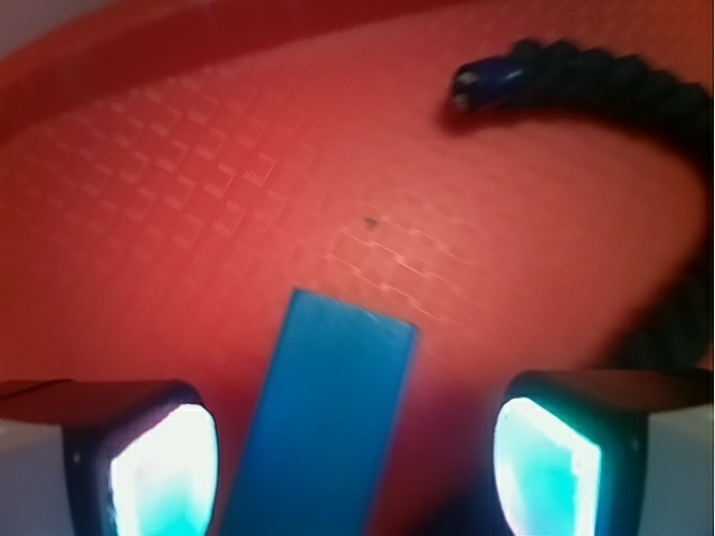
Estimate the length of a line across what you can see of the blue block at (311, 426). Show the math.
Actual size ≈ 3.0 cm
Edges: (257, 411), (388, 449)
Apparent size = √((388 - 257)² + (449 - 411)²) = 136 px
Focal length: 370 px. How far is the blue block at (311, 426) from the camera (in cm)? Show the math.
Depth = focal length · actual size / apparent size = 370 · 3.0 / 136 = 8.2 cm
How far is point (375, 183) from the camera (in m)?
0.098
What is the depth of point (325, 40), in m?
0.103
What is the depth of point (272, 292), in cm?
9.5
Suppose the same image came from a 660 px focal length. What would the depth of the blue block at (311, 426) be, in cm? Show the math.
Depth = focal length · actual size / apparent size = 660 · 3.0 / 136 = 14.6 cm
